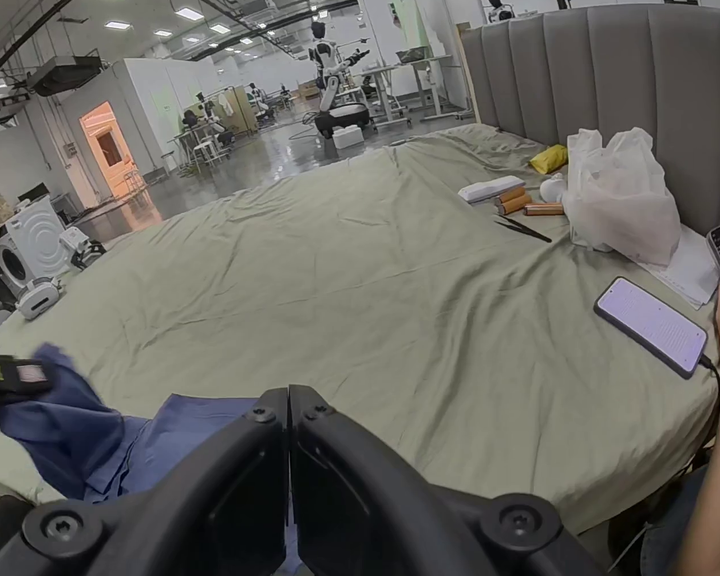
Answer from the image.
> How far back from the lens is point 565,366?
roughly 314 mm
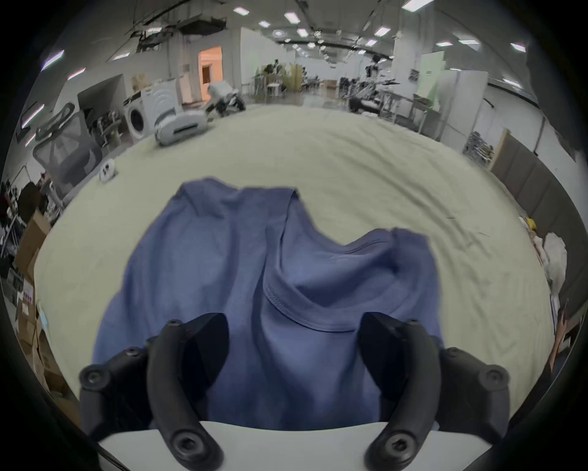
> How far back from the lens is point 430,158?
roughly 405 mm
